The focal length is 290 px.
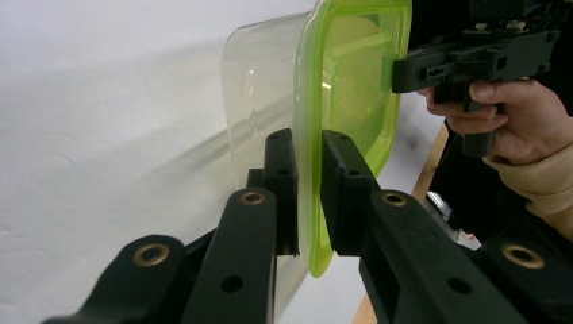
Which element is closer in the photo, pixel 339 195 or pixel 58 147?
pixel 339 195

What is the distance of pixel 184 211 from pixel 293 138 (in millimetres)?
71

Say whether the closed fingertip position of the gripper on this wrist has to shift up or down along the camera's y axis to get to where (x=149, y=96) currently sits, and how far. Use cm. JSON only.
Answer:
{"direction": "up", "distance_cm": 3.2}

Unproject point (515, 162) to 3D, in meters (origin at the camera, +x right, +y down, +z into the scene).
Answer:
(0.223, 0.000, 0.284)

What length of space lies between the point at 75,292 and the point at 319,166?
3.98 inches

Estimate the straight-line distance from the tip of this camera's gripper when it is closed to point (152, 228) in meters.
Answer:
0.078

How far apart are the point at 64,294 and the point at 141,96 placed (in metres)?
0.099

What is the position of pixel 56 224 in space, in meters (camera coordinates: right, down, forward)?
(-0.089, 0.024, 0.112)

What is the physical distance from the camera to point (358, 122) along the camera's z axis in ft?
0.640

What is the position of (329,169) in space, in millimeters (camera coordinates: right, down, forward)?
(14, 2, 97)

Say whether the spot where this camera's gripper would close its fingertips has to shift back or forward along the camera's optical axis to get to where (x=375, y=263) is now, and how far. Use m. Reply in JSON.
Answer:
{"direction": "back", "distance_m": 0.032}

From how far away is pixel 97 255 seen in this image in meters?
0.115

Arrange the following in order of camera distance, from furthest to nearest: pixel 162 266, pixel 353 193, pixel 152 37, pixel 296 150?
pixel 152 37 → pixel 296 150 → pixel 353 193 → pixel 162 266

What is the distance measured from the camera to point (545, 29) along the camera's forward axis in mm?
221

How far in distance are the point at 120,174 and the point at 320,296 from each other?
0.412 feet

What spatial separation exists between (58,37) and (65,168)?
7.3 centimetres

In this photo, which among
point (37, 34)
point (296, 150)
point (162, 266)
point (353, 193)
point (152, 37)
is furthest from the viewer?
point (152, 37)

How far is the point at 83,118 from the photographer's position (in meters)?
0.135

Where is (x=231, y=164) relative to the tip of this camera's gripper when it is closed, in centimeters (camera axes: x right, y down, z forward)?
(-3.7, 0.6, 6.6)

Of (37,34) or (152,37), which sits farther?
(152,37)

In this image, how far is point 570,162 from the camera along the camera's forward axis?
258mm

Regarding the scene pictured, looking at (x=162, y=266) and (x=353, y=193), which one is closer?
(x=162, y=266)

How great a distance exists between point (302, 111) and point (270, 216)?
4.9 centimetres

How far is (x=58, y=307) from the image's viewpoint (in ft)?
0.335

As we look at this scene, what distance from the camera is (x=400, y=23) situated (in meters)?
0.189

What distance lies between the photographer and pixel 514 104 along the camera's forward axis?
230 mm

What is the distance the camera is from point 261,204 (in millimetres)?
72
